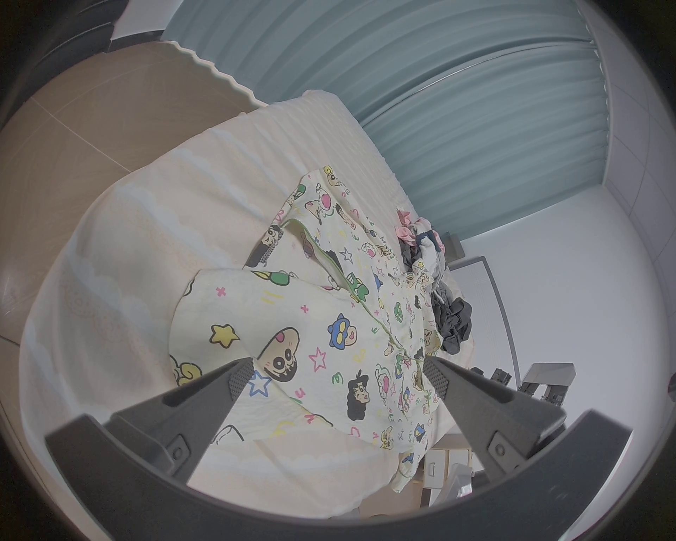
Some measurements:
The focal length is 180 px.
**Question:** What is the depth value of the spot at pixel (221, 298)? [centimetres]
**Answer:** The camera is 13.2 centimetres from the spot at pixel (221, 298).

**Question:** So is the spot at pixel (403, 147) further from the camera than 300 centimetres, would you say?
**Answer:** nope

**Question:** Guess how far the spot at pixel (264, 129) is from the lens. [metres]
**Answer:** That's 0.255 metres.

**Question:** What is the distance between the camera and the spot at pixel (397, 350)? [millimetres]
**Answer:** I'd say 324 millimetres.

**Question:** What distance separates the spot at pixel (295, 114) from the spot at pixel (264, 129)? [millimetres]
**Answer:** It comes to 171 millimetres.

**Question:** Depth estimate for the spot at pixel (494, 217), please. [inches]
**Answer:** That's 62.0 inches.

